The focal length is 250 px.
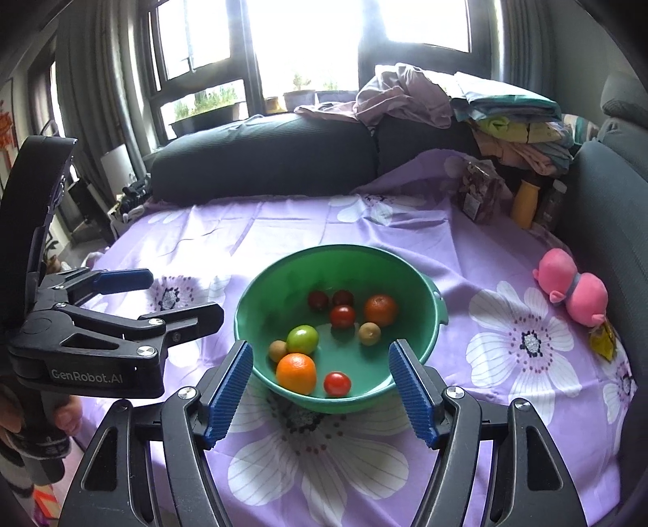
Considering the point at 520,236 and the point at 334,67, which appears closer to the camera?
the point at 520,236

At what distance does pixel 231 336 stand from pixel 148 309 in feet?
0.692

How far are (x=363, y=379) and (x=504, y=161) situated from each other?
61.9 cm

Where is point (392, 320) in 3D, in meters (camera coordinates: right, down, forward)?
(0.084, 0.050, 0.289)

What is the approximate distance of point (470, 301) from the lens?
0.310 m

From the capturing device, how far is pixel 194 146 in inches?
24.90

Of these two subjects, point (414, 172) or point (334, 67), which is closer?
point (414, 172)

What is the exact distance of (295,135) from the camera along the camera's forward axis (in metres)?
0.580

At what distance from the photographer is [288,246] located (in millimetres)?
452

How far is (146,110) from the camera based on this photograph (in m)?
0.945

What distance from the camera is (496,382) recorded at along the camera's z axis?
0.754ft

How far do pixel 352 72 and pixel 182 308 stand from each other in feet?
4.466

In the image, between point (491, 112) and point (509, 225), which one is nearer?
point (491, 112)

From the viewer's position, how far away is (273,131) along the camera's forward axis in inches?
23.23

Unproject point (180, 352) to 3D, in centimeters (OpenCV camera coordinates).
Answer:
(-20.0, 10.4, 29.9)

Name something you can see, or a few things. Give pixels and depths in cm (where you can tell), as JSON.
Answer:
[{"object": "purple flowered cloth", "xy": [324, 458], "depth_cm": 18.5}, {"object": "red tomato", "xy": [337, 383], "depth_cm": 23.6}, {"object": "green bowl", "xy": [433, 320], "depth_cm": 21.7}, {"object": "large orange", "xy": [297, 373], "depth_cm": 22.8}, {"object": "pink toy", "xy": [575, 290]}, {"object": "green fruit", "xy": [302, 339], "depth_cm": 26.9}]

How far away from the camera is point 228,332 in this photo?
0.283 m

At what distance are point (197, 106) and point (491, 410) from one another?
65.48 inches
